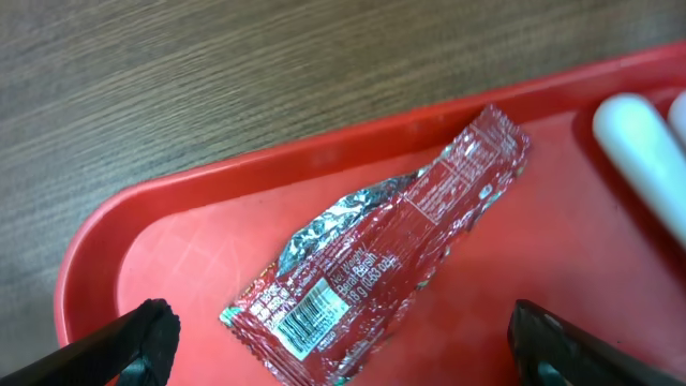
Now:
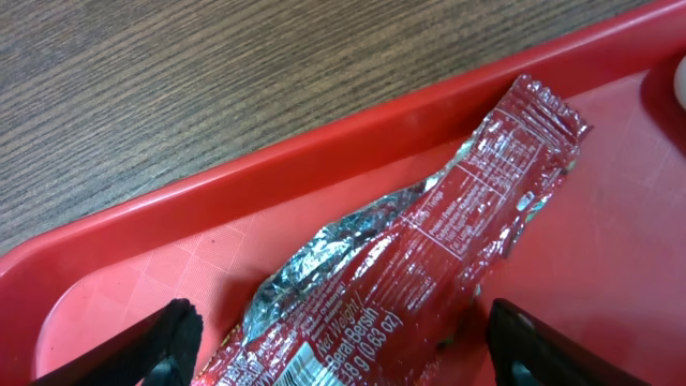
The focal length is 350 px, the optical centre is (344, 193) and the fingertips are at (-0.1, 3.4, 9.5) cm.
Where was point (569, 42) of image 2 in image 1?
[526, 86]
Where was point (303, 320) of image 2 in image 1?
[322, 261]
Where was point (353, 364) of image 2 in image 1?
[356, 292]
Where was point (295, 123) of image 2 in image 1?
[327, 122]
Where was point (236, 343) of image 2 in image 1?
[271, 275]
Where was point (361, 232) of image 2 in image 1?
[370, 202]
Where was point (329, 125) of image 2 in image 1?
[353, 126]
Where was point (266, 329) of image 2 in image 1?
[294, 267]
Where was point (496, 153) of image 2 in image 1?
[467, 156]
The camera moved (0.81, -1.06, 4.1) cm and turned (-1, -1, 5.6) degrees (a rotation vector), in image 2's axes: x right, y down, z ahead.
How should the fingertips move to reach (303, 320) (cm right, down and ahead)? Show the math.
In image 1: (322, 261)
Lens distortion: small
Corrected for the turn = (322, 261) rotated by (1, 1, -5.6) degrees = (335, 256)
Disparity in y = 256 − 320 = -64 px
Pixels from centre = 256 − 193 = 63 px
Depth = (focal length × move down − pixels from centre × move ahead) ÷ disparity = (350 × (-1.06) − 63 × 4.1) ÷ (-64) = (-371 − 258.3) ÷ (-64) = -629.3 ÷ (-64) = 9.8 cm
Right of the camera = (x − centre x) × depth ÷ focal length = (303 − 344) × 9.8 ÷ 350 = -1.1 cm
Down from the camera = (y − centre y) × depth ÷ focal length = (320 − 193) × 9.8 ÷ 350 = 3.6 cm
From the fingertips = (right, down, depth) − fingertips = (-1.1, 3.6, 9.8) − (-0.1, 3.4, 9.5) = (-1.0, 0.2, 0.3) cm
If I closed now, would that point be between the fingertips? yes
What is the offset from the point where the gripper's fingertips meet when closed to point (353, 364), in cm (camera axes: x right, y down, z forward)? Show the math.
In image 1: (356, 292)
Lens distortion: small
Corrected for the turn = (356, 292) rotated by (1, 1, -5.6) degrees = (371, 284)
Disparity in y = 284 − 364 = -80 px
Pixels from centre = 284 − 193 = 91 px
Depth = (focal length × move down − pixels from centre × move ahead) ÷ disparity = (350 × (-1.06) − 91 × 4.1) ÷ (-80) = (-371 − 373.1) ÷ (-80) = -744.1 ÷ (-80) = 9.3 cm
Right of the camera = (x − centre x) × depth ÷ focal length = (353 − 344) × 9.3 ÷ 350 = 0.2 cm
Down from the camera = (y − centre y) × depth ÷ focal length = (364 − 193) × 9.3 ÷ 350 = 4.5 cm
From the fingertips = (right, down, depth) − fingertips = (0.2, 4.5, 9.3) − (-0.1, 3.4, 9.5) = (0.3, 1.1, -0.2) cm
If I closed now, would that point be between the fingertips? yes
